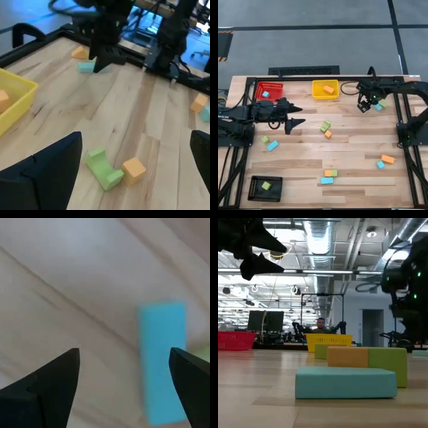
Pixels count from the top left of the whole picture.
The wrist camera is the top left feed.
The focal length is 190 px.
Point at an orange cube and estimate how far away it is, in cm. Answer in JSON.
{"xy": [134, 168], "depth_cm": 30.7}
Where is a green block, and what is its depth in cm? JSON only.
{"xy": [104, 169], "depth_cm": 30.6}
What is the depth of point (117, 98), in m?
0.48
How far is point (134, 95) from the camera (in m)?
0.52
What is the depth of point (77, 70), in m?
0.53
